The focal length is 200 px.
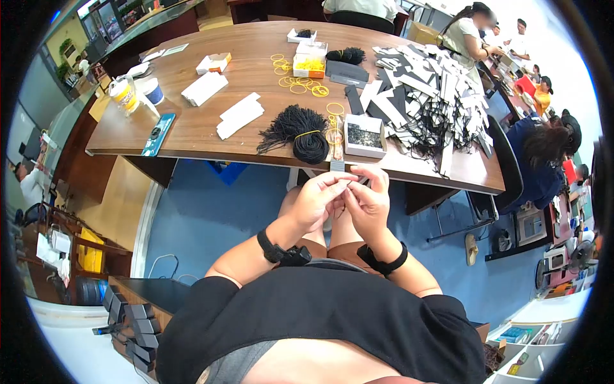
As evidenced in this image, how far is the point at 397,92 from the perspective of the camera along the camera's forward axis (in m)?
0.477

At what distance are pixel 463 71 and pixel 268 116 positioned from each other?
35.23 inches

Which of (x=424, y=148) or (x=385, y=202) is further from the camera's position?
(x=424, y=148)

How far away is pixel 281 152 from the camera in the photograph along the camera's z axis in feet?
1.457

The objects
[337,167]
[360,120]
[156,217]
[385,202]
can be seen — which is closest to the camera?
[385,202]

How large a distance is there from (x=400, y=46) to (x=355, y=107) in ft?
1.592

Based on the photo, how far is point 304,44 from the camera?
60.4 centimetres

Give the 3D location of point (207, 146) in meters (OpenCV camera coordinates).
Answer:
(-0.252, -0.101, 0.453)

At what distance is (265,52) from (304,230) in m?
0.678

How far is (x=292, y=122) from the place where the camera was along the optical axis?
0.446 meters

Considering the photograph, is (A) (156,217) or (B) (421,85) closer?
(B) (421,85)

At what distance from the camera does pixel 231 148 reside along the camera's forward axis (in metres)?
0.452

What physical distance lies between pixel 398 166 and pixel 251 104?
1.375ft

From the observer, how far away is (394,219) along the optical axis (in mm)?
1198

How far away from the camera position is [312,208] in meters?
0.305

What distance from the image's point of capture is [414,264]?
332mm

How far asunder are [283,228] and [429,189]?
1.218 m

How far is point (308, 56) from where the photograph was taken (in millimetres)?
582

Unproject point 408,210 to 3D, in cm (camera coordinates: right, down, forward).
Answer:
(68.2, 16.4, 119.4)

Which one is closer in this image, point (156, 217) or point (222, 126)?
point (222, 126)

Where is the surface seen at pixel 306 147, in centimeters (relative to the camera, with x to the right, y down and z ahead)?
(-0.1, -8.2, 41.8)

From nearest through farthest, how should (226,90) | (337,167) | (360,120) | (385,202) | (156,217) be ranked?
(385,202), (337,167), (360,120), (226,90), (156,217)

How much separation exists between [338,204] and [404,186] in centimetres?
102.8
